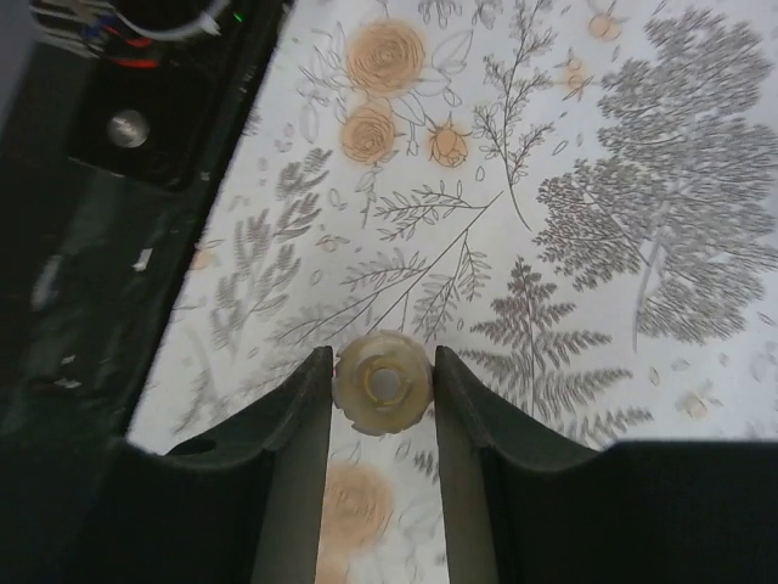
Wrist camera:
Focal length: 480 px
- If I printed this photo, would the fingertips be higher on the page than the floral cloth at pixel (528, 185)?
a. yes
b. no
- b.
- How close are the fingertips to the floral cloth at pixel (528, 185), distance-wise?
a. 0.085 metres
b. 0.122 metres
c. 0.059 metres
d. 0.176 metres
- b.
